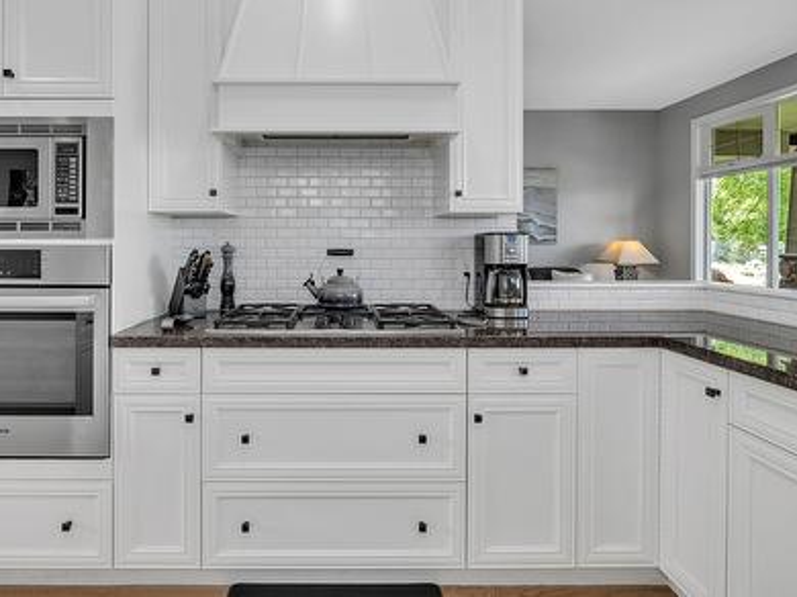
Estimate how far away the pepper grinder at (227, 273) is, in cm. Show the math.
Endpoints: (227, 241), (227, 313)
Actual size ≈ 33.8 cm
Size in the image = 313 - 241 = 72 px
Focal length ≈ 660 px
Distance from the camera = focal length * actual size / size in the image = 660 * 33.8 / 72 = 309.8 cm
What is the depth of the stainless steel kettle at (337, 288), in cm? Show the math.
Endpoints: (304, 287), (361, 287)
Actual size ≈ 25.4 cm
Size in the image = 361 - 304 = 57 px
Distance from the camera = focal length * actual size / size in the image = 660 * 25.4 / 57 = 294.1 cm
